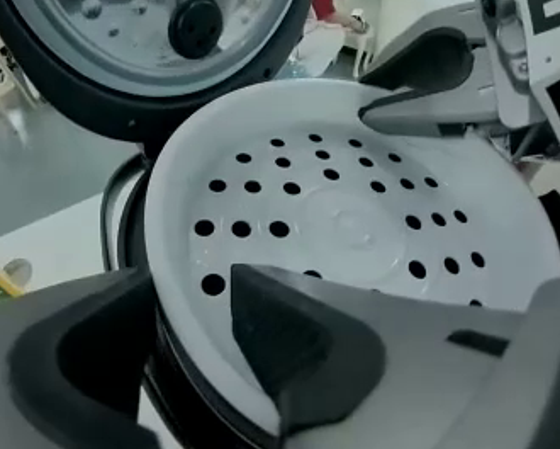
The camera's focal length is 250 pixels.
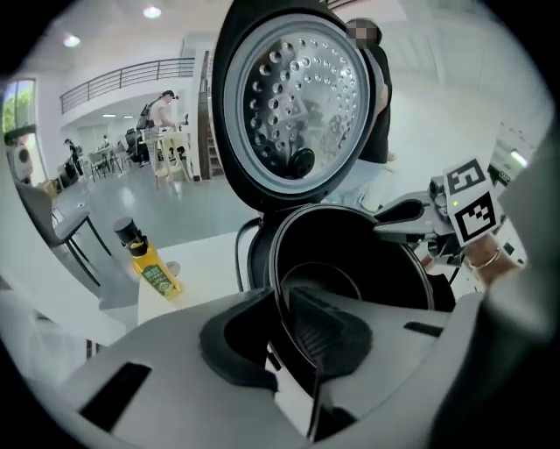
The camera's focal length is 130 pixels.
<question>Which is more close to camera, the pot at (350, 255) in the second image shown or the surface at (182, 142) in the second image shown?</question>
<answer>The pot at (350, 255) in the second image shown</answer>
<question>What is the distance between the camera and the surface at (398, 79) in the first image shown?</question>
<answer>191 mm</answer>
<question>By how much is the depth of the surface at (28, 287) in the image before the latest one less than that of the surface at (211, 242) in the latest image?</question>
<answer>134 mm</answer>
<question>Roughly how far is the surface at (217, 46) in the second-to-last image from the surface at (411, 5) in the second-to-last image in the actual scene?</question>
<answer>2122 mm</answer>
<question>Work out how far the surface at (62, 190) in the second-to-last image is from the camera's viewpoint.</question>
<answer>990 mm</answer>
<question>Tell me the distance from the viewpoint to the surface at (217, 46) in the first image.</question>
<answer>159 mm</answer>
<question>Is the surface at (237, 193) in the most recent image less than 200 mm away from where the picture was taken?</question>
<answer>Yes</answer>
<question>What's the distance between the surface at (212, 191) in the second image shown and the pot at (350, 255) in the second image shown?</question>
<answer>1911 mm</answer>
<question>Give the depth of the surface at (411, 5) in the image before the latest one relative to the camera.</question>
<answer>1430 mm</answer>
